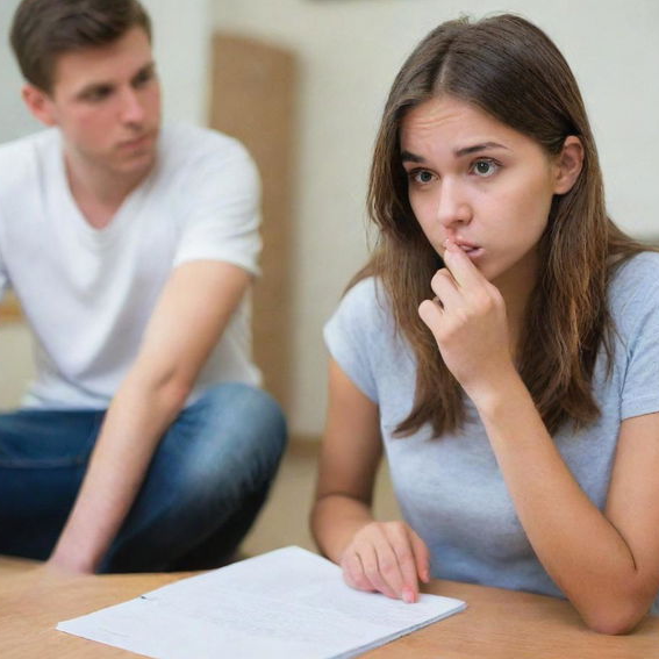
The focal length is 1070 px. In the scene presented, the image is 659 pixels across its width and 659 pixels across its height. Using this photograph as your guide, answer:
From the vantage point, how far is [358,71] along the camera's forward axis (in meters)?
2.30

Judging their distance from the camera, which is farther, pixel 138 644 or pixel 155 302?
pixel 155 302

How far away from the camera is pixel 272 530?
2.08 meters

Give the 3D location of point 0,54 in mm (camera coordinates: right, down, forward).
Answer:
(-764, -640, 2458)

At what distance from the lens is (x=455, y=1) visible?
7.13 ft

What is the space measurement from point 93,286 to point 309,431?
88 centimetres

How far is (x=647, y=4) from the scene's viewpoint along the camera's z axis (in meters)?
1.96

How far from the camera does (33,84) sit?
1655 mm

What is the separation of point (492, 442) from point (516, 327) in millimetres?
200

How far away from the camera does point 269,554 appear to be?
104cm

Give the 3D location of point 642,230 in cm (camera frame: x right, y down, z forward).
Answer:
(58, -18, 196)

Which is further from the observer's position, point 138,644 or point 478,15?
point 478,15

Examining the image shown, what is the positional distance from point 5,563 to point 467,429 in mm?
610

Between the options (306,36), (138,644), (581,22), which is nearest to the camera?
(138,644)

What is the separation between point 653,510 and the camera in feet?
3.02

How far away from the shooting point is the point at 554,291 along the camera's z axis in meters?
1.03

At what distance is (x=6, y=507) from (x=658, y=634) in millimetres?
1086

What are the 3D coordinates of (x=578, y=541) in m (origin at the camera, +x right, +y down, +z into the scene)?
(0.21, 0.18, 0.90)

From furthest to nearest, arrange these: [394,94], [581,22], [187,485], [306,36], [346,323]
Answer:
[306,36] > [581,22] > [187,485] > [346,323] > [394,94]

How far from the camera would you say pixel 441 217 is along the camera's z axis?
0.95 metres

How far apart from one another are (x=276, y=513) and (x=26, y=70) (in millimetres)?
1027

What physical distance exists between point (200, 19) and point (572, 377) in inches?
70.8

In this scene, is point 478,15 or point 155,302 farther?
point 478,15
